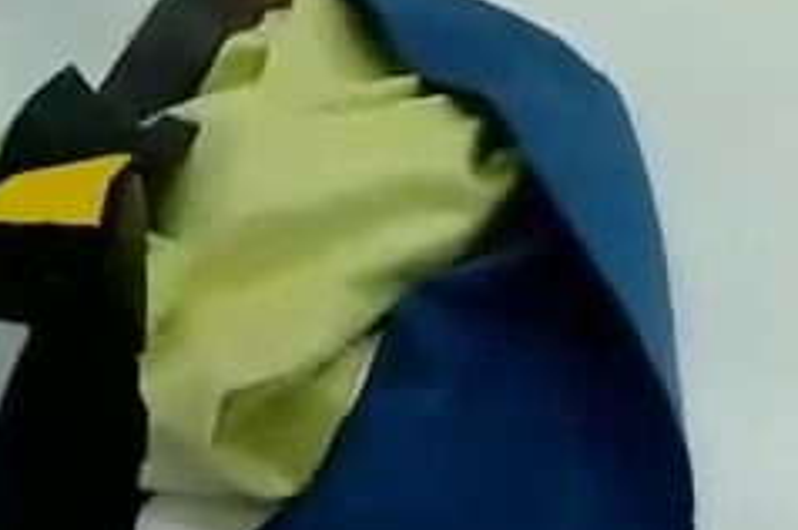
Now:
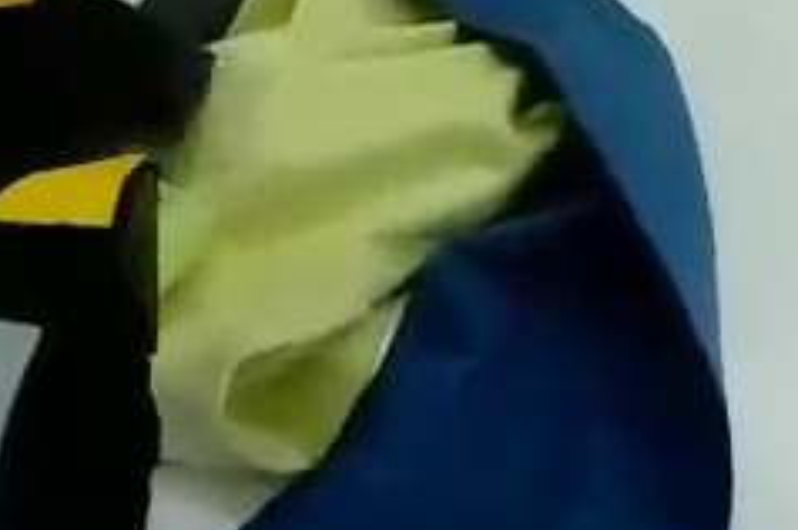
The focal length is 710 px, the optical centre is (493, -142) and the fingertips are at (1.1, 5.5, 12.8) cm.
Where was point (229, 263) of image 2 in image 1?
[212, 304]
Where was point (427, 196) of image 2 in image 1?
[396, 240]
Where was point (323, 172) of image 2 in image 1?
[296, 221]
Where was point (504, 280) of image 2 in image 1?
[471, 316]
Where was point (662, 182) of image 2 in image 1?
[614, 221]
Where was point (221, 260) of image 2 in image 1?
[204, 301]
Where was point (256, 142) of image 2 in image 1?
[232, 195]
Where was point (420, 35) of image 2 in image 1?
[385, 89]
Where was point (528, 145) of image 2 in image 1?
[488, 190]
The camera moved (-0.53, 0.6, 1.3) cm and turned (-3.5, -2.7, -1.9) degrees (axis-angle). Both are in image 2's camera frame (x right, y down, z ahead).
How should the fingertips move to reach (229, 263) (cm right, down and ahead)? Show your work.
In image 1: (212, 304)
Lens distortion: too large to triangulate
Estimated depth ≈ 16.6 cm
Right of the camera ≈ -7.4 cm
Down from the camera ≈ 11.4 cm
Offset = (right, down, depth) − fingertips = (-7.4, 11.4, 16.6) − (1.1, 5.5, 12.8) = (-8.5, 5.9, 3.8) cm
Is that point where the fingertips would close? no
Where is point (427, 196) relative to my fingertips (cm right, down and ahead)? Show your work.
In image 1: (396, 240)
Lens distortion: too large to triangulate
Estimated depth ≈ 18.4 cm
Right of the camera ≈ -1.9 cm
Down from the camera ≈ 9.5 cm
Offset = (right, down, depth) − fingertips = (-1.9, 9.5, 18.4) − (1.1, 5.5, 12.8) = (-3.0, 4.0, 5.6) cm
Is that point where the fingertips would close? no
